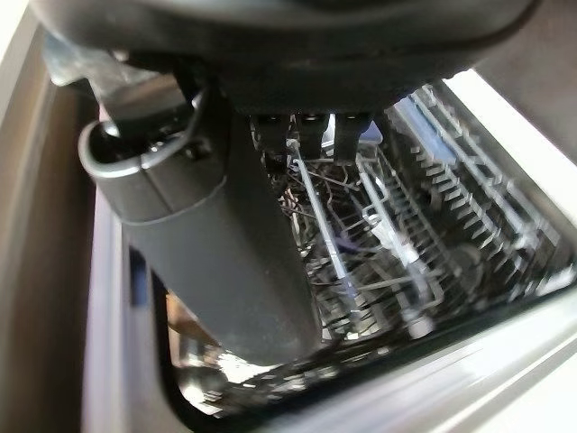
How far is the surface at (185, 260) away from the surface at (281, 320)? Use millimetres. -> I'd say 32 millimetres.
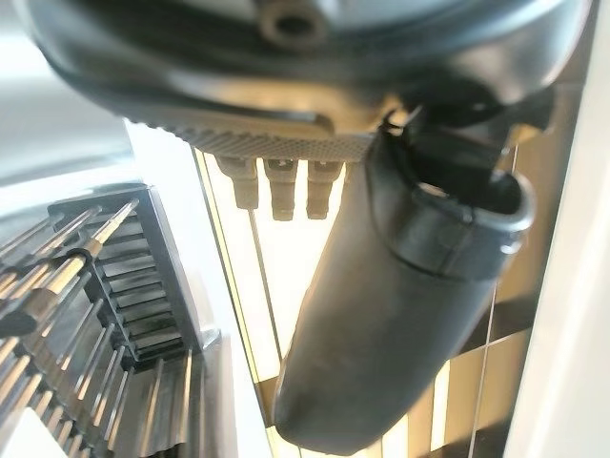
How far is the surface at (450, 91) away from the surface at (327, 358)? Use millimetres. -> I'd say 61 millimetres.
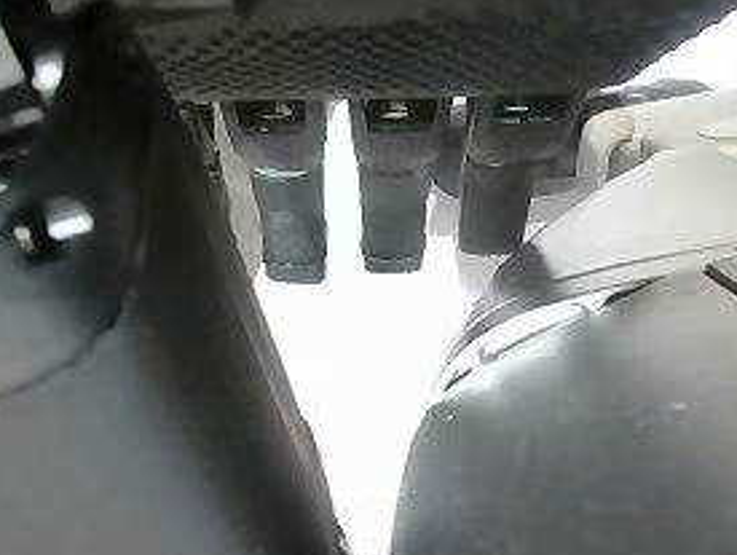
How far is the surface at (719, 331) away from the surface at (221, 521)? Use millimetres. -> I'd say 64 millimetres.
